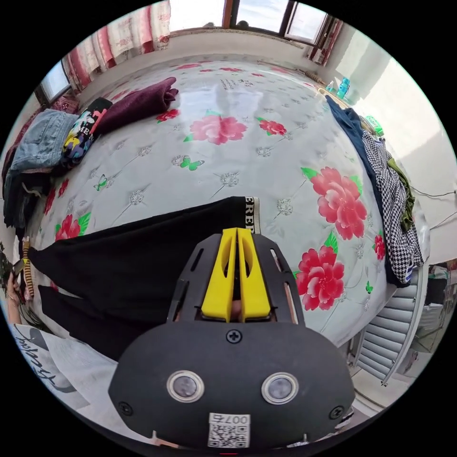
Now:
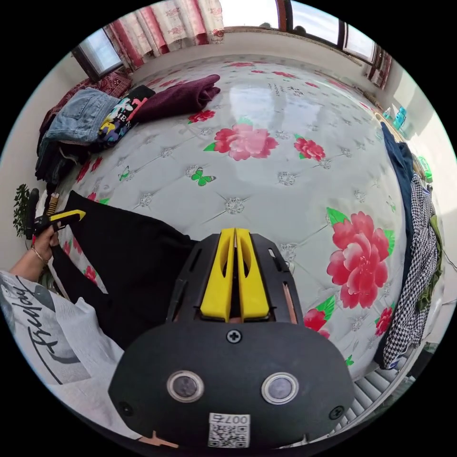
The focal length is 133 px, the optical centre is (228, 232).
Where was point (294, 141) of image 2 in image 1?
[259, 123]
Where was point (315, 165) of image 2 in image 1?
[281, 139]
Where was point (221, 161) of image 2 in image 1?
[204, 147]
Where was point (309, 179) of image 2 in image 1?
[280, 149]
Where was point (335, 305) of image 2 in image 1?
[337, 239]
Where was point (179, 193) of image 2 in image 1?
[173, 182]
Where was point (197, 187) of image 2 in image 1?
[189, 172]
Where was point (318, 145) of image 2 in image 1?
[278, 123]
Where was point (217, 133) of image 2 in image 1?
[190, 126]
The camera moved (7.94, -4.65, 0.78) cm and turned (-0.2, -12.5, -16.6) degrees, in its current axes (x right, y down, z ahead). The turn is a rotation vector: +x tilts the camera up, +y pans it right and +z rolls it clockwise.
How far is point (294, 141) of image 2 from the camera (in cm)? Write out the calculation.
Match in image 1: (259, 123)
Lens distortion: too large to triangulate
Estimated depth ≈ 27.3 cm
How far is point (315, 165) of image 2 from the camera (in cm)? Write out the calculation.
Match in image 1: (281, 139)
Lens distortion: too large to triangulate
Estimated depth ≈ 25.2 cm
